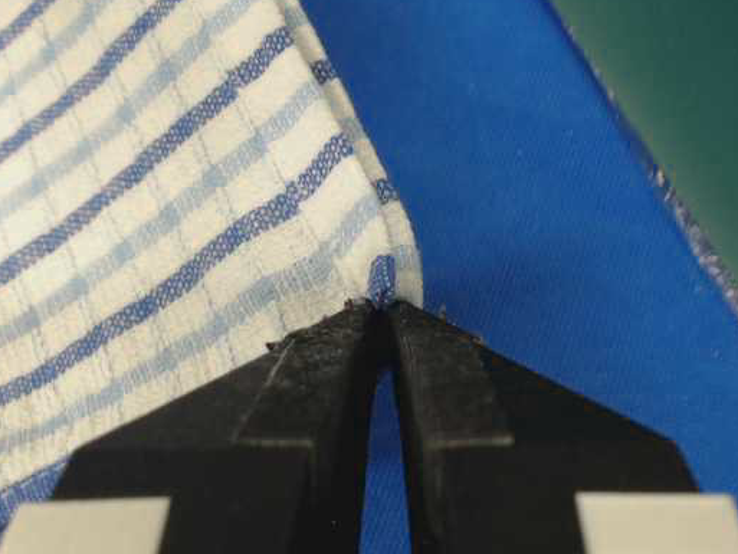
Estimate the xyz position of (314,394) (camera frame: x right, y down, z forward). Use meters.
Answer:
(-0.006, 0.013, 0.106)

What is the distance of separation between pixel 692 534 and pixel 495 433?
0.88 inches

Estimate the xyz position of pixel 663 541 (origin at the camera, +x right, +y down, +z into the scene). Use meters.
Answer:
(0.024, 0.022, 0.075)

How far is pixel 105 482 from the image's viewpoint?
0.268ft

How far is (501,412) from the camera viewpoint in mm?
97

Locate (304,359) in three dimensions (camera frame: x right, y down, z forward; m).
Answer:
(-0.008, 0.011, 0.121)

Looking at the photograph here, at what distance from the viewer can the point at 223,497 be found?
80 millimetres

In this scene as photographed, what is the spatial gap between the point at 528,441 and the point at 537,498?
1.1cm

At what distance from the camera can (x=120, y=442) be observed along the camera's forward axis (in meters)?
0.090

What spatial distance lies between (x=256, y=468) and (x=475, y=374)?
36 mm

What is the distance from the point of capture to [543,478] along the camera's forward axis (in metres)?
0.080

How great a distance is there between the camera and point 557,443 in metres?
0.087

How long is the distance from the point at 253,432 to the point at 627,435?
37mm

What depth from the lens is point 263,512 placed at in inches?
3.11

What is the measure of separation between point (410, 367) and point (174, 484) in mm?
42

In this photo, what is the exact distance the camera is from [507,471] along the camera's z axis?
82mm

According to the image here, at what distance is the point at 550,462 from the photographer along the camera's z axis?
8.3cm
